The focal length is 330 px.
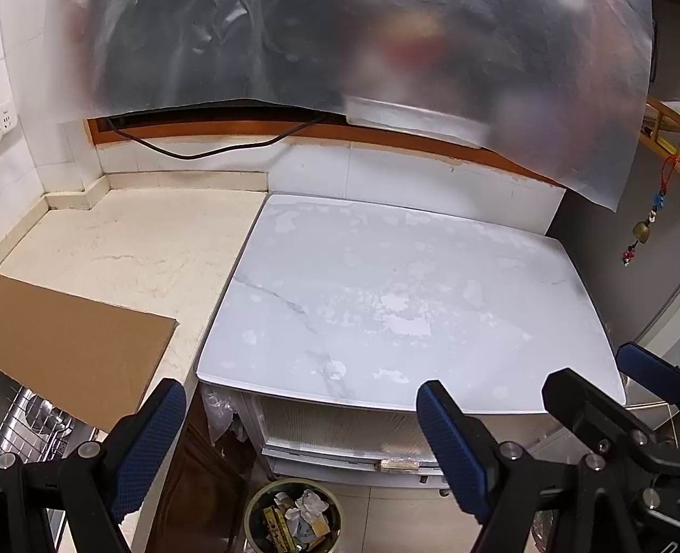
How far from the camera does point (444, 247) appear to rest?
0.656 meters

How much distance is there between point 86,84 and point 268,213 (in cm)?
49.5

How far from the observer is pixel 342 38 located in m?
0.419

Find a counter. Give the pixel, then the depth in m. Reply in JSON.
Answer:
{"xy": [140, 247], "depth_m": 0.554}

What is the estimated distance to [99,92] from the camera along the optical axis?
433mm

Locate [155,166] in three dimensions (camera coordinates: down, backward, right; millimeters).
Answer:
(-252, -619, -400)

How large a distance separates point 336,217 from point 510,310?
396 millimetres

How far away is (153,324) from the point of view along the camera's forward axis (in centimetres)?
41.5

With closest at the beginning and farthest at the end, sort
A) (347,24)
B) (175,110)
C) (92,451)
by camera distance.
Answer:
(92,451) < (347,24) < (175,110)

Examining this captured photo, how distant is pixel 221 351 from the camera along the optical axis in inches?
15.98

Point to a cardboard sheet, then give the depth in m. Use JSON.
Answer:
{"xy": [66, 344], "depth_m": 0.359}

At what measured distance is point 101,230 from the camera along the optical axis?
0.584 meters

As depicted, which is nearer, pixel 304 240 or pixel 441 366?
pixel 441 366

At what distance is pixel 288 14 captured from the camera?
39.1 cm

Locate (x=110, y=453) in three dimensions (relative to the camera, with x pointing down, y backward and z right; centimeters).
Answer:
(4.5, -6.0, -5.8)

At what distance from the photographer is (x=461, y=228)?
0.726m

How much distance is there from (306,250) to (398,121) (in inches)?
11.11

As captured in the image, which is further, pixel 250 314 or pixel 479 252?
pixel 479 252

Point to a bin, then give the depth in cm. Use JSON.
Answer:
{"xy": [294, 521], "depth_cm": 74.3}

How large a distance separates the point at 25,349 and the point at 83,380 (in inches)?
6.29
